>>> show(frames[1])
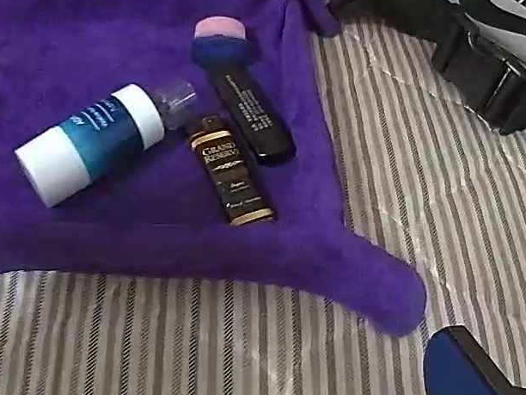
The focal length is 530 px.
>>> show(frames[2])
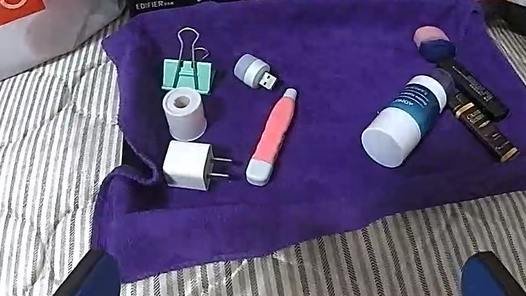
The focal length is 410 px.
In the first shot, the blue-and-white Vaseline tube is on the left.
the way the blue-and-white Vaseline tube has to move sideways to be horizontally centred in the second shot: left.
